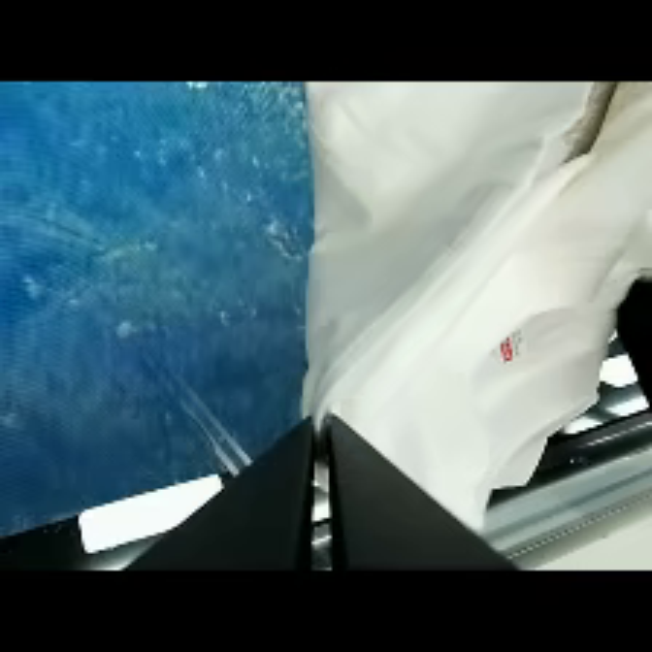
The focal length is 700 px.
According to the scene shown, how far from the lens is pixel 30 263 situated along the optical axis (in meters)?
0.228

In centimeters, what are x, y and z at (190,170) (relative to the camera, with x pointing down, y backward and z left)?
(-5.8, -24.2, 3.9)

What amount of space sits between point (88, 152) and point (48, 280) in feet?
0.145

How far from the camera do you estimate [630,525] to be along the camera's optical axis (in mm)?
409

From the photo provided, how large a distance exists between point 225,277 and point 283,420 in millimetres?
66

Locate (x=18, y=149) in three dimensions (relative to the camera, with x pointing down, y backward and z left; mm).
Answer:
(-59, -218, 89)

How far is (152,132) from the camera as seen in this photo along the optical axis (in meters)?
0.233

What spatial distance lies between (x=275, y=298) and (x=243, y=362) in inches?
1.09

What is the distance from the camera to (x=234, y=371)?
271mm

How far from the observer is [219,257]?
0.255 meters

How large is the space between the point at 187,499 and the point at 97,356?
0.234ft

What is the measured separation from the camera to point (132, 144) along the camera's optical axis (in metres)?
0.232

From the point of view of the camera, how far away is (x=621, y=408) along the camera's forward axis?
0.373 meters

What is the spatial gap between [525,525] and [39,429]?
0.825 feet

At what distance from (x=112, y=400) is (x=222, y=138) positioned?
101 millimetres

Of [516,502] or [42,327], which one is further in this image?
[516,502]

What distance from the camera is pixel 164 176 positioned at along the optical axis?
0.784 ft

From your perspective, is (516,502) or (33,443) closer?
(33,443)

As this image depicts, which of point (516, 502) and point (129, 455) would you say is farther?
point (516, 502)

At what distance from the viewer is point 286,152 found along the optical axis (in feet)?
0.838

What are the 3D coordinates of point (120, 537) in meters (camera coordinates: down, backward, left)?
(0.077, -0.269, 0.071)
